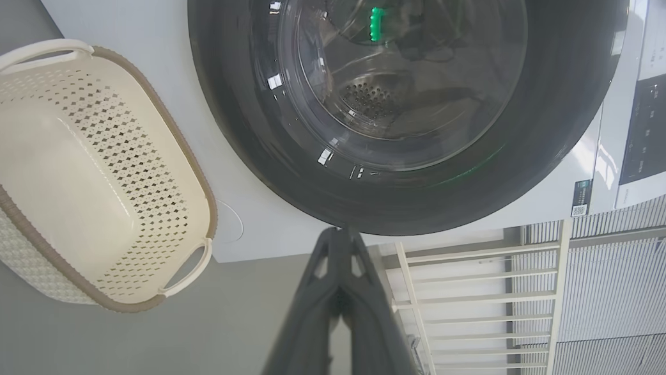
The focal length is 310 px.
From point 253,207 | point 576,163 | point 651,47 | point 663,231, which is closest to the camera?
point 651,47

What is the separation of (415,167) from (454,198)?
7.0 centimetres

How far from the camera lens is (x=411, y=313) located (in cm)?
204.4

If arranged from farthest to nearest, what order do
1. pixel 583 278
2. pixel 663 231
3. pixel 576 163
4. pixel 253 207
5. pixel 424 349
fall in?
pixel 424 349 > pixel 583 278 > pixel 663 231 > pixel 253 207 > pixel 576 163

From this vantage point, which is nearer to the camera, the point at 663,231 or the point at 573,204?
the point at 573,204

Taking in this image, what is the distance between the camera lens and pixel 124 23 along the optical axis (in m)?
0.427

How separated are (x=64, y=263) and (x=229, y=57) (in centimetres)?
28.0

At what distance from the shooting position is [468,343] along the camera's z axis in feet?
6.911

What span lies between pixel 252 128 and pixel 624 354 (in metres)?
2.899

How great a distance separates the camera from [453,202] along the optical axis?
1.423 feet

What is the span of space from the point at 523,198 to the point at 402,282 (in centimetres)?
168.2

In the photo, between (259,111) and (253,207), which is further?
(253,207)

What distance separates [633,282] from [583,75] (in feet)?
6.736

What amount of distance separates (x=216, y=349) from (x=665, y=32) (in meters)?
0.865

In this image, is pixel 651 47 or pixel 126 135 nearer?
pixel 651 47

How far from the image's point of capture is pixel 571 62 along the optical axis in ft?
1.062

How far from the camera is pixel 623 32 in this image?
0.295 metres

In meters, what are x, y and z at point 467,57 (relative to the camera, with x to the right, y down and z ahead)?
(0.168, -0.161, 0.384)

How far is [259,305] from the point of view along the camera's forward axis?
80.5 centimetres

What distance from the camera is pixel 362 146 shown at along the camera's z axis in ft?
1.580

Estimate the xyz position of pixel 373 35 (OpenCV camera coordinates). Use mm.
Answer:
(54, -199, 414)

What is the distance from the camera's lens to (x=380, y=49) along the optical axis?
420 mm

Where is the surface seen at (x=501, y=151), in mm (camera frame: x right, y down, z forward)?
(220, -47, 395)
